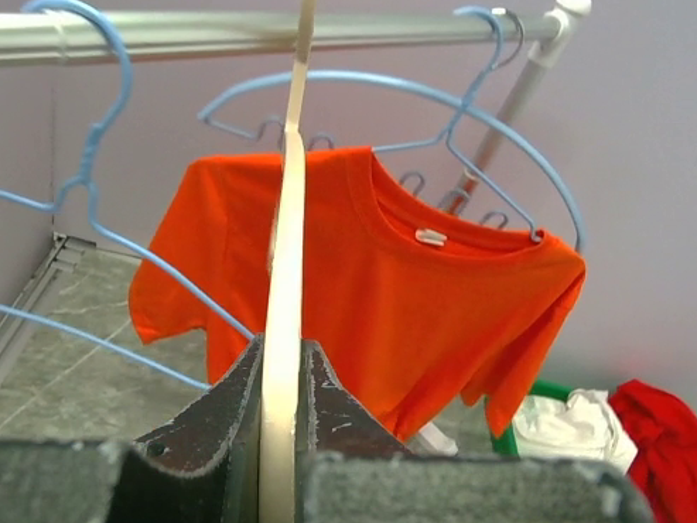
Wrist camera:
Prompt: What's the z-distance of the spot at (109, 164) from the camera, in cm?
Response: 76.1cm

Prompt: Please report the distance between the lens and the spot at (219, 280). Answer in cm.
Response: 53.8cm

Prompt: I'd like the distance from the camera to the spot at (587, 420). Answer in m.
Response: 0.793m

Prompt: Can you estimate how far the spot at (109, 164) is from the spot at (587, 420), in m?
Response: 0.765m

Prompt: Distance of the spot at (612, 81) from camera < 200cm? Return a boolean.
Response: True

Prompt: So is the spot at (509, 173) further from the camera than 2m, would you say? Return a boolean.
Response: False

